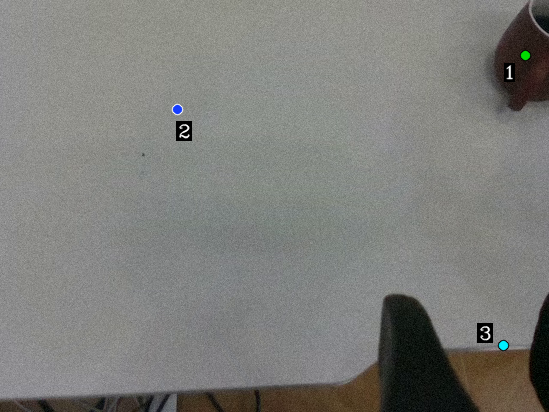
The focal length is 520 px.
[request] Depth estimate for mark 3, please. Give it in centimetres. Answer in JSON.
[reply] {"answer_cm": 47.2}
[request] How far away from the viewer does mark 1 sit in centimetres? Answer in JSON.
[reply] {"answer_cm": 53.1}
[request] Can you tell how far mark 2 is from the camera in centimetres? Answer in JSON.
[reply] {"answer_cm": 56.9}
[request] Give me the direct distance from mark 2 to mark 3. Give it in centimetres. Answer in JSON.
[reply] {"answer_cm": 39.8}
